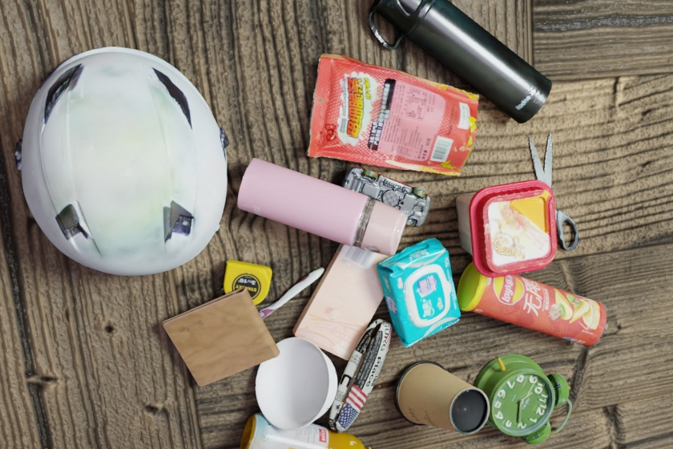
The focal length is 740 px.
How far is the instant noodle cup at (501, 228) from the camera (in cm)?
96.6
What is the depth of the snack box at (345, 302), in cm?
97.6
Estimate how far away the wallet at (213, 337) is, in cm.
92.3
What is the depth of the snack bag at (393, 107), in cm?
92.5
